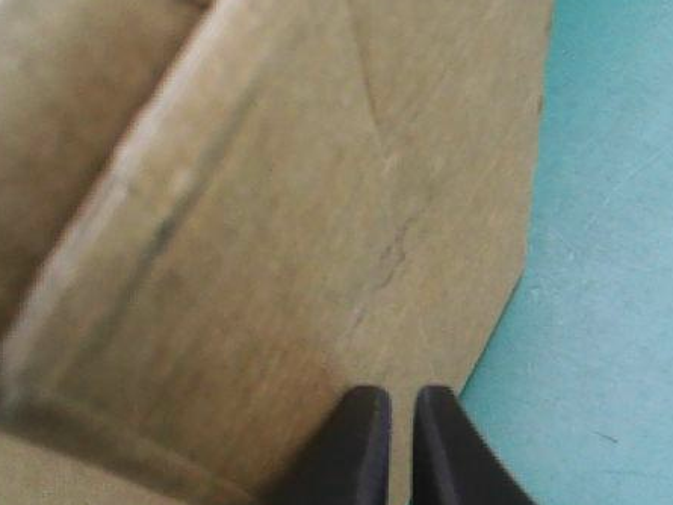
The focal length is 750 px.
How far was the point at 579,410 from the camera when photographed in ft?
0.726

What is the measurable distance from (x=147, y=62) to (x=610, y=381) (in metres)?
0.194

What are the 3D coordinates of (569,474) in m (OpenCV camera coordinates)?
(0.068, 0.065, 0.216)

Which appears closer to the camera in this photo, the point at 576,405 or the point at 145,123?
the point at 145,123

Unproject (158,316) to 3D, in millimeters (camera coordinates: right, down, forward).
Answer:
(-17, 6, 72)

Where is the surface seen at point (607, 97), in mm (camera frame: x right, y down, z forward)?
(93, -54, 252)

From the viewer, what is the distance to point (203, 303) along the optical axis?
3.04 inches

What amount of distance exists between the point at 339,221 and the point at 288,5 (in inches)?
1.24

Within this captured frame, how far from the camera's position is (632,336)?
22.5 cm

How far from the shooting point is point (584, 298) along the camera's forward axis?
0.760 ft

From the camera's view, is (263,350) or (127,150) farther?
(263,350)

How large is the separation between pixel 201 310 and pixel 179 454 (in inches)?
0.77

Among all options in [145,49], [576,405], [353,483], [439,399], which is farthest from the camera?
[576,405]

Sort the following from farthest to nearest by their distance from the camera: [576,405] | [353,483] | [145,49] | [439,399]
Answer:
[576,405]
[439,399]
[353,483]
[145,49]

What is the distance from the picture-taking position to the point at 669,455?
0.697 ft

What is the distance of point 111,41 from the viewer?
6.2cm

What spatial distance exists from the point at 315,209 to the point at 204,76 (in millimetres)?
26

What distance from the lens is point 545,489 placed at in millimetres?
216

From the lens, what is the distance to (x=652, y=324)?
225mm

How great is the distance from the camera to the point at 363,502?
3.35 inches

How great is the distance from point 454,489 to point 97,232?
0.050 m

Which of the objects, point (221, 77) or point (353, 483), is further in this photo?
point (353, 483)

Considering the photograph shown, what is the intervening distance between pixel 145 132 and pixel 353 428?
0.054m
